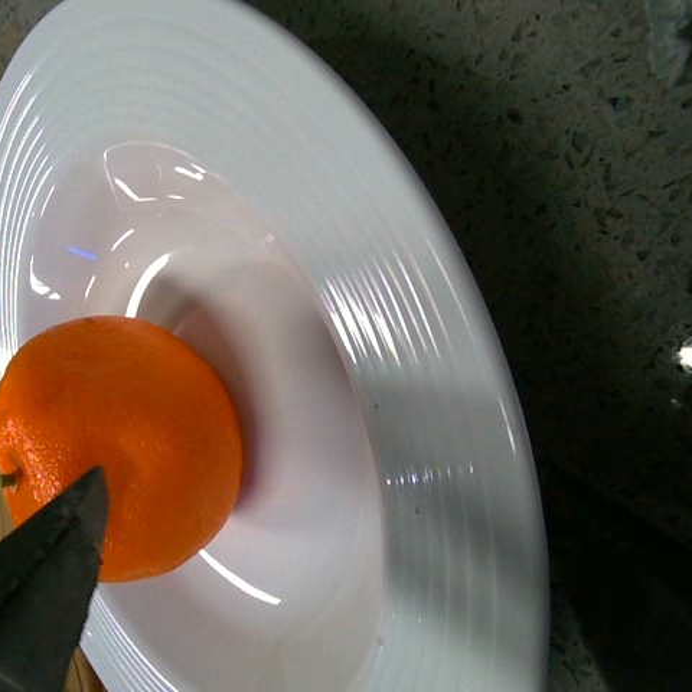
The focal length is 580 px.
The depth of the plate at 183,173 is 13.9 centimeters.
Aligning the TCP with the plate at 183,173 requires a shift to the left.
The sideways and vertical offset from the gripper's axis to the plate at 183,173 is 2.8 centimeters to the left and 3.8 centimeters up.
